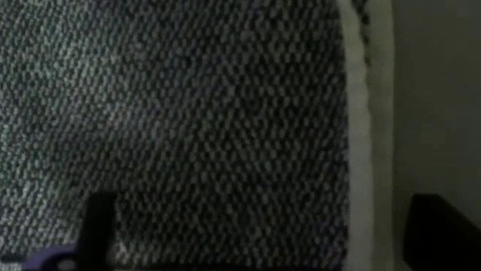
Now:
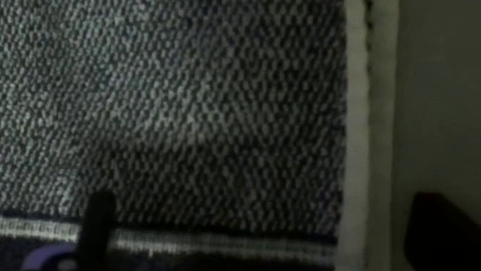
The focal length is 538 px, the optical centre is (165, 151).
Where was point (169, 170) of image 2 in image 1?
[172, 210]
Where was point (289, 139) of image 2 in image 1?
[292, 175]
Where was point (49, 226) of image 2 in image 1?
hidden
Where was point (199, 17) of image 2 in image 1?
[198, 56]
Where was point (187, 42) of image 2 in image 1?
[187, 82]
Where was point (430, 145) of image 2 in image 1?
[428, 176]
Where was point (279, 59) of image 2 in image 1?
[279, 96]
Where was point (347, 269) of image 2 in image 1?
out of view
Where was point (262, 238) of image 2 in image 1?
out of view
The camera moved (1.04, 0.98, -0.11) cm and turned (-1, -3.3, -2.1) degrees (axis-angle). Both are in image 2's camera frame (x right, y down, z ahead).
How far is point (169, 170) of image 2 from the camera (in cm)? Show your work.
In image 1: (172, 210)
Lens distortion: small
With the camera's turn undone = (172, 210) rotated by (1, 3.3, 2.1) degrees = (201, 201)
Disparity in x = 201 - 169 = 32 px
Pixels from centre = 201 - 165 = 36 px
Depth = (focal length * move right - pixels from centre * move ahead) / disparity = (538 * 1.04 - 36 * (-0.11)) / 32 = (559.52 - (-3.96)) / 32 = 563.48 / 32 = 17.6 cm
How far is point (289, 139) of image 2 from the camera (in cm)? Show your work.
In image 1: (292, 175)
Lens distortion: small
With the camera's turn undone = (292, 175) rotated by (1, 3.3, 2.1) degrees = (324, 171)
Disparity in x = 324 - 289 = 35 px
Pixels from centre = 324 - 165 = 159 px
Depth = (focal length * move right - pixels from centre * move ahead) / disparity = (538 * 1.04 - 159 * (-0.11)) / 35 = (559.52 - (-17.49)) / 35 = 577.01 / 35 = 16.5 cm
